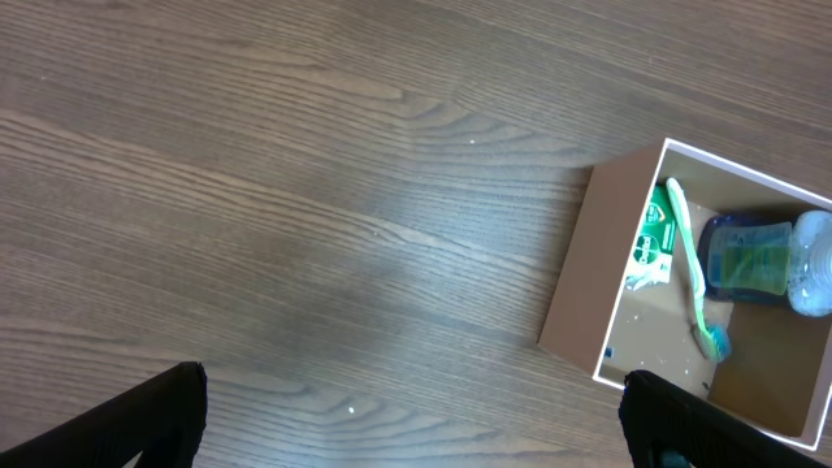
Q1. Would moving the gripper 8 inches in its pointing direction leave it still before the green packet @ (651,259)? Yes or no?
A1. yes

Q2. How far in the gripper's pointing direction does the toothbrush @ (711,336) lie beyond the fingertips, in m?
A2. About 0.247 metres, forward only.

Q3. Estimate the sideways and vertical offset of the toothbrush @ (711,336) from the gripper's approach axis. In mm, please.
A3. Move the gripper 282 millimetres to the right and 191 millimetres down.

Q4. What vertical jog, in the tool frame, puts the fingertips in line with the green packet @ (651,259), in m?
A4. You'd move 0.116 metres down.

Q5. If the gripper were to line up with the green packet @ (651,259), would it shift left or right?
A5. My answer: right.

